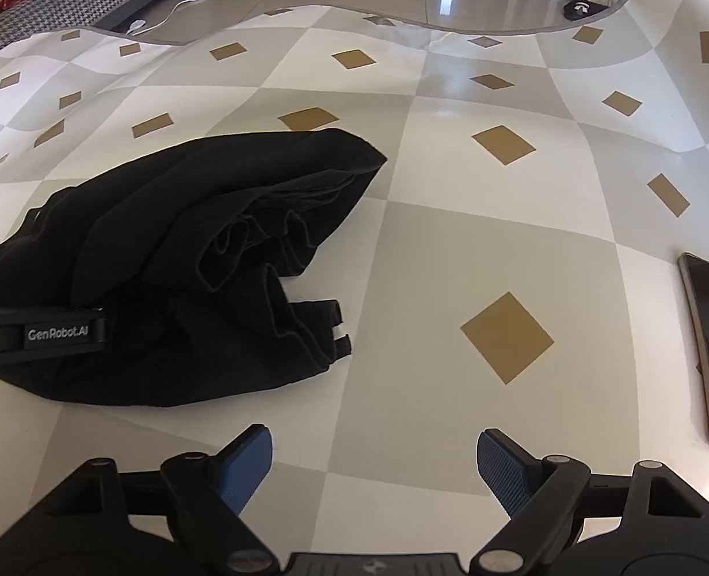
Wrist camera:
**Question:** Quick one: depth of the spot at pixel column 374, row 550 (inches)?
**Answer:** 6.9

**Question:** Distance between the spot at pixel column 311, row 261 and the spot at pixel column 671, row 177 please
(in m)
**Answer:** 0.364

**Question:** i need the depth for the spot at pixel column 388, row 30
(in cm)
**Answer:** 56.9

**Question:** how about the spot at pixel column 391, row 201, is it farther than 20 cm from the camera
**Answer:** yes

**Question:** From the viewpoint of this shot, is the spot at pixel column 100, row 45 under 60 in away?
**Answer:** yes

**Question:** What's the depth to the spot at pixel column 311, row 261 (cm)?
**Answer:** 27.1

